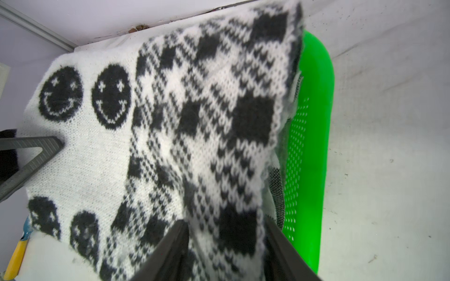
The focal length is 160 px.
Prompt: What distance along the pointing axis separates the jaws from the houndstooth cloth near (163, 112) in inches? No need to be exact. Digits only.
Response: 2

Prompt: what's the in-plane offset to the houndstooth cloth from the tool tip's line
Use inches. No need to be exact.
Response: left 2 and up 2

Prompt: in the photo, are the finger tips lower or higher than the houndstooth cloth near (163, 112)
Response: lower

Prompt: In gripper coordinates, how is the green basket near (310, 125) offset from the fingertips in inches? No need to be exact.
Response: right 3, up 1 and forward 3

